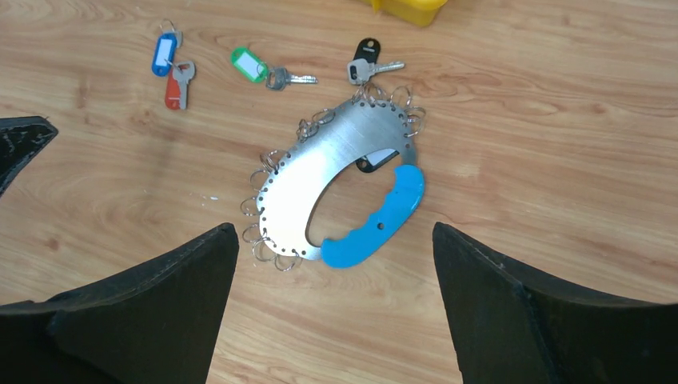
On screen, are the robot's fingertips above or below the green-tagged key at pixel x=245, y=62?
below
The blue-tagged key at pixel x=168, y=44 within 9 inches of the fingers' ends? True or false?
false
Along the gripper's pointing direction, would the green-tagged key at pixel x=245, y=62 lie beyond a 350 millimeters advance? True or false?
false
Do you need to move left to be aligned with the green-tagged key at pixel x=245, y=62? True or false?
true
